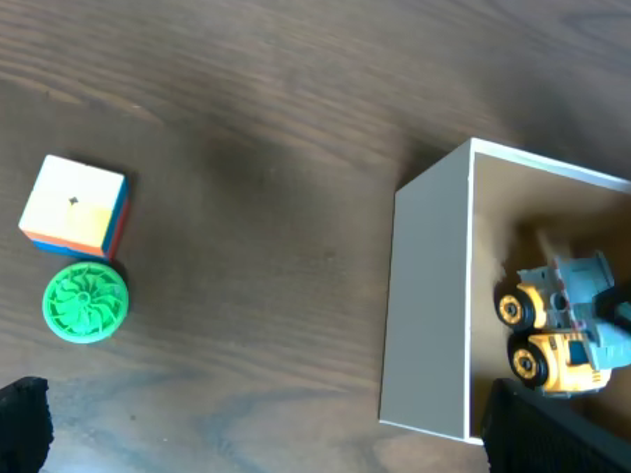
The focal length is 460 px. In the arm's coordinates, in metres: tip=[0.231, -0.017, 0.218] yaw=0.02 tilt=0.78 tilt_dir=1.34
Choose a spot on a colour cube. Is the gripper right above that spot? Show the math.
Colour cube: pixel (76, 207)
Where the gripper would land: (178, 385)
Error right in the image ≈ -0.072 m
Error up in the image ≈ 0.104 m
Image right, in the arm's axes = (cos(yaw), sin(yaw)) = (cos(0.02), sin(0.02)) = (1.000, 0.020)
Image up, in the arm's axes = (-sin(yaw), cos(yaw)) = (-0.020, 1.000)
Move = error right · image right + error up · image up = -0.072 · (1.000, 0.020) + 0.104 · (-0.020, 1.000) = (-0.074, 0.103) m
Goal = tip + move = (0.231, -0.017) + (-0.074, 0.103) = (0.157, 0.086) m
Length of the move = √((-0.074)² + 0.103²) = 0.127 m
Lined up (within 0.02 m)? 0.127 ≥ 0.02, so no
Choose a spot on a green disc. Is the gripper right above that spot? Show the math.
Green disc: pixel (84, 303)
Where the gripper would land: (178, 385)
Error right in the image ≈ -0.064 m
Error up in the image ≈ 0.049 m
Image right, in the arm's axes = (cos(yaw), sin(yaw)) = (cos(0.02), sin(0.02)) = (1.000, 0.020)
Image up, in the arm's axes = (-sin(yaw), cos(yaw)) = (-0.020, 1.000)
Move = error right · image right + error up · image up = -0.064 · (1.000, 0.020) + 0.049 · (-0.020, 1.000) = (-0.065, 0.048) m
Goal = tip + move = (0.231, -0.017) + (-0.065, 0.048) = (0.166, 0.031) m
Length of the move = √((-0.065)² + 0.048²) = 0.081 m
Lined up (within 0.02 m)? 0.081 ≥ 0.02, so no
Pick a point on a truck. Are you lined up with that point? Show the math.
Truck: pixel (566, 332)
Where the gripper would land: (178, 385)
Error right in the image ≈ 0.273 m
Error up in the image ≈ 0.039 m
Image right, in the arm's axes = (cos(yaw), sin(yaw)) = (cos(0.02), sin(0.02)) = (1.000, 0.020)
Image up, in the arm's axes = (-sin(yaw), cos(yaw)) = (-0.020, 1.000)
Move = error right · image right + error up · image up = 0.273 · (1.000, 0.020) + 0.039 · (-0.020, 1.000) = (0.272, 0.044) m
Goal = tip + move = (0.231, -0.017) + (0.272, 0.044) = (0.503, 0.027) m
Length of the move = √(0.272² + 0.044²) = 0.276 m
Lined up (within 0.02 m)? 0.276 ≥ 0.02, so no
